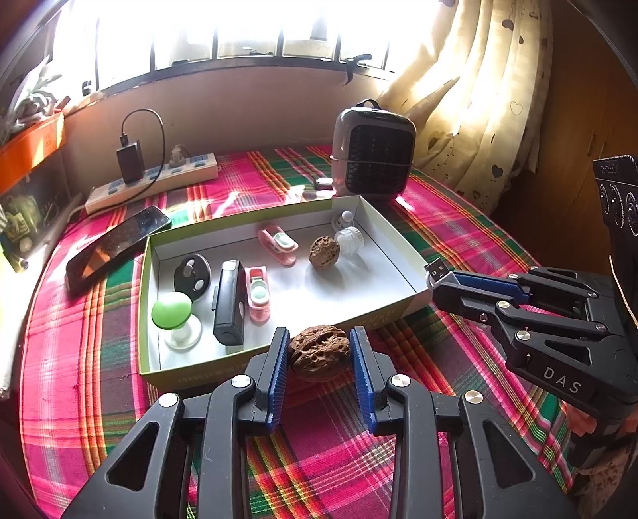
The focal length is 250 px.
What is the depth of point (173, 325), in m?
0.143
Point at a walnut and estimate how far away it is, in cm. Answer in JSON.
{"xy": [319, 353], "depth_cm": 10.2}
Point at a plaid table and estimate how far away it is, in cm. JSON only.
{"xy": [439, 232], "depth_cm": 31.9}
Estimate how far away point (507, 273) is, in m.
0.274
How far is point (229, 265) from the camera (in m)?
0.192
